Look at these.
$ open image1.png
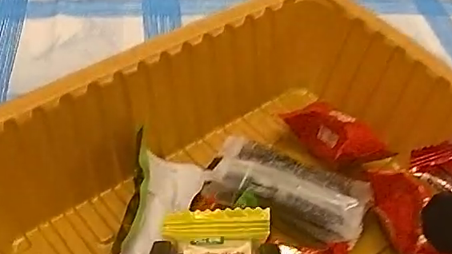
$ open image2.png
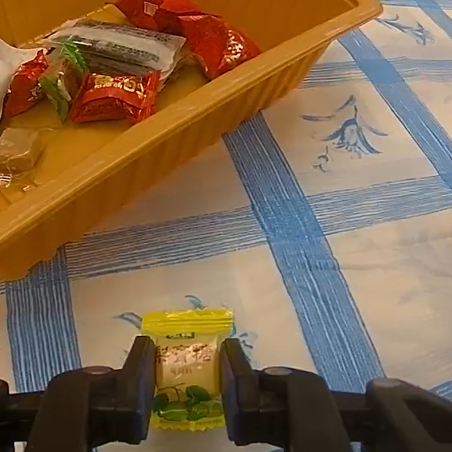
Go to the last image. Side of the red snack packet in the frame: left.
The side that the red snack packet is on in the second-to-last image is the right.
